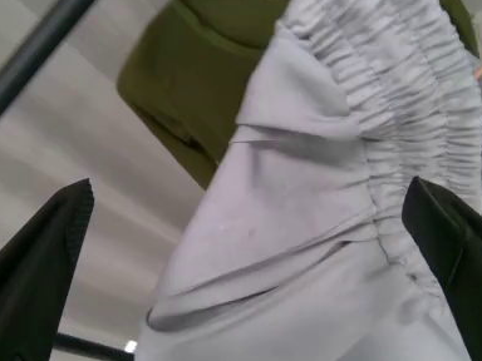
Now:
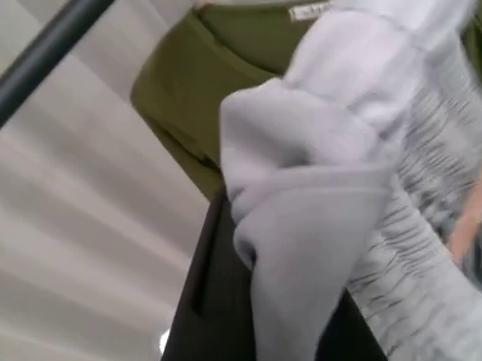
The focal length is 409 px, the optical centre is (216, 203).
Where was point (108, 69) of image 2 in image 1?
[93, 49]
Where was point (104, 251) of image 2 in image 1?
[97, 227]
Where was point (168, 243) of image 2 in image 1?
[158, 218]
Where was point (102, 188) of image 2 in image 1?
[92, 166]
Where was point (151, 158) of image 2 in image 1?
[138, 136]
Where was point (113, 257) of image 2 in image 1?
[105, 233]
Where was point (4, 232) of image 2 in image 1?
out of view
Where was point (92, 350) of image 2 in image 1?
[89, 322]
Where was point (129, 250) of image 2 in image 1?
[121, 225]
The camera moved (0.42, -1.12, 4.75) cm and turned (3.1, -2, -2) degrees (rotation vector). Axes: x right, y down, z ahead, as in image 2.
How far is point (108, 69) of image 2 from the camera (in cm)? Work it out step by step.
Match in image 1: (93, 49)
Lens distortion: small
Corrected for the turn = (93, 49) rotated by (-3.1, 2, 2) degrees = (115, 71)
Disparity in x = 115 - 108 = 7 px, too small to triangulate
Depth ≈ 92.2 cm
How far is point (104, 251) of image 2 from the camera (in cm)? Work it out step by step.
Match in image 1: (97, 227)
Lens distortion: small
Corrected for the turn = (97, 227) rotated by (-3.1, 2, 2) degrees = (111, 245)
Disparity in x = 111 - 104 = 7 px, too small to triangulate
Depth ≈ 113.4 cm
